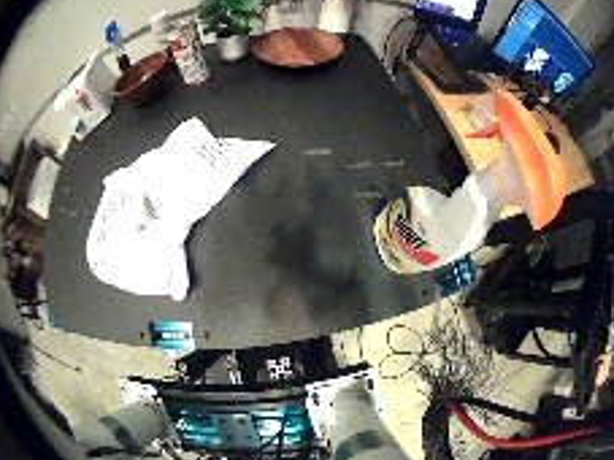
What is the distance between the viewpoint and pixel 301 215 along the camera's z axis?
1.135 ft

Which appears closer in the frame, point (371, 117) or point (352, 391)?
point (352, 391)

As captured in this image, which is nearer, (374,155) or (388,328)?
(374,155)

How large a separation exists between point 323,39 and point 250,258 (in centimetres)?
64.5

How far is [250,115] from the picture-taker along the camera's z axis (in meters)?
0.41

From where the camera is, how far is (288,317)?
30.4 cm

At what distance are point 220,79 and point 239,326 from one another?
1.905ft

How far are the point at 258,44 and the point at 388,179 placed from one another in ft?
1.77

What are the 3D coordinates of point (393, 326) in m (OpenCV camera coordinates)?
(0.465, 0.550, 1.022)

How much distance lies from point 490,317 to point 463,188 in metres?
1.23

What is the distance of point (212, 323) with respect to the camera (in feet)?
0.99

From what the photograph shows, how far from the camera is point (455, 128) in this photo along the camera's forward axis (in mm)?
417

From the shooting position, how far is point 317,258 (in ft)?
1.07

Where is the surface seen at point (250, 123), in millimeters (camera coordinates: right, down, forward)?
(-129, -225, 402)

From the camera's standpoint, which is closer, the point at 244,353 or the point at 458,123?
the point at 458,123

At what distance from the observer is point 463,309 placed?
101.1 centimetres

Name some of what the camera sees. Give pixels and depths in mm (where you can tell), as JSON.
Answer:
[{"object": "white cloth", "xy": [158, 209], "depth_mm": 299}, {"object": "dark wooden bowl", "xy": [142, 77]}, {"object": "flat wooden dish", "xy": [296, 47], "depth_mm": 444}, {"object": "spray bottle", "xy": [442, 225], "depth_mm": 169}, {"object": "wooden desk", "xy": [482, 150], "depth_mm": 396}, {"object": "black table", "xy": [315, 115], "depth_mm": 407}]

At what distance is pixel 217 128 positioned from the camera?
1.311 ft
